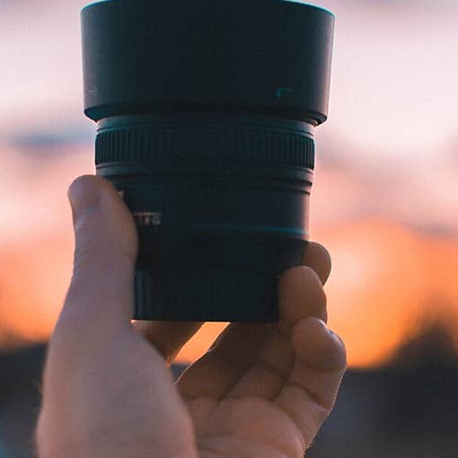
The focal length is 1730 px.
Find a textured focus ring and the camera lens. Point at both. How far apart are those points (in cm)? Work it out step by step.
Textured focus ring: at (203, 145), depth ≈ 53.2 cm
Camera lens: at (209, 140), depth ≈ 53.2 cm
Offset across the image ≈ 0.2 cm
Depth offset = 53.2 − 53.2 = 0.0 cm
Straight-line distance = √(offset across the image² + depth offset²) = √(0.2² + 0.0²) = 0.2 cm
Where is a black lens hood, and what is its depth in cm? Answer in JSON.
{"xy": [206, 57], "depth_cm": 52.4}
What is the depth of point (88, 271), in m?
0.517
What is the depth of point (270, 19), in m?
0.527
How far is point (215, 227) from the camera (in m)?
0.536
